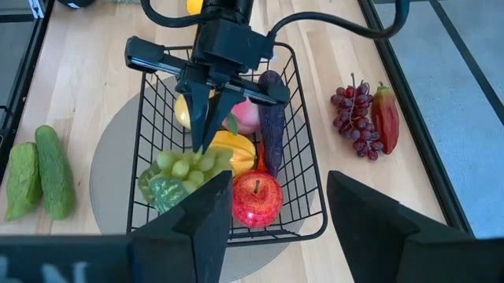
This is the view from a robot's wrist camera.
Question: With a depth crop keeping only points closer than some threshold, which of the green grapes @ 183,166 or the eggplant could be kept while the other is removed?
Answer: the green grapes

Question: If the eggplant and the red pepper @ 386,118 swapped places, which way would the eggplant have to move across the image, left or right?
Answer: right

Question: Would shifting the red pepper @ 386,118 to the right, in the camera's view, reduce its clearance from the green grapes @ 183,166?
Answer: no

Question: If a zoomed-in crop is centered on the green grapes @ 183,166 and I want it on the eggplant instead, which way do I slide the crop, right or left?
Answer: right

